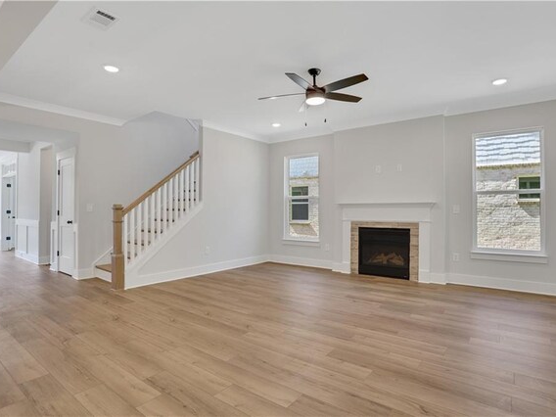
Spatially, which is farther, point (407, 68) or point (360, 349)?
point (407, 68)

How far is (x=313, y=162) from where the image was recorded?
6.65 metres

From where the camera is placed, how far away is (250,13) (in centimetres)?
254

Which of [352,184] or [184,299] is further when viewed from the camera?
[352,184]

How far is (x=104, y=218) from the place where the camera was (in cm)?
569

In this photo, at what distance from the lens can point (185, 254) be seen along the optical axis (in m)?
5.54

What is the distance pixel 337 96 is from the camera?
367 centimetres

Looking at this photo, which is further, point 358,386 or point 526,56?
point 526,56

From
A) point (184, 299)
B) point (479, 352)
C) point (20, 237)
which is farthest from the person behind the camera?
point (20, 237)

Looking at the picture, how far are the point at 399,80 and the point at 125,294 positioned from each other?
4.56 meters

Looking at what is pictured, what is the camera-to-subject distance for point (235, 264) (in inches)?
253

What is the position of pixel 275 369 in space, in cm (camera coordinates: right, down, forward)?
(-2, 116, 229)

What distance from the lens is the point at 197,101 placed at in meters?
4.70

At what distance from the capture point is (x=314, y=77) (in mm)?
3638

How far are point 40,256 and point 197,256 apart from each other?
380cm

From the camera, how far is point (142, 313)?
3566mm

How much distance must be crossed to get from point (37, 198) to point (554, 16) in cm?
884

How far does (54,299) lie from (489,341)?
4.93 m

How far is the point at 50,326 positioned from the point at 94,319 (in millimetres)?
372

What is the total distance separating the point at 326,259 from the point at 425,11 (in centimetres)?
464

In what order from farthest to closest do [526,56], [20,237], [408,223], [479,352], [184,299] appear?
1. [20,237]
2. [408,223]
3. [184,299]
4. [526,56]
5. [479,352]

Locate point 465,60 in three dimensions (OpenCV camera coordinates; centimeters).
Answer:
(200, -158, 334)

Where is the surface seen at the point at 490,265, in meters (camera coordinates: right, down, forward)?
(3.18, 0.85, 4.68)
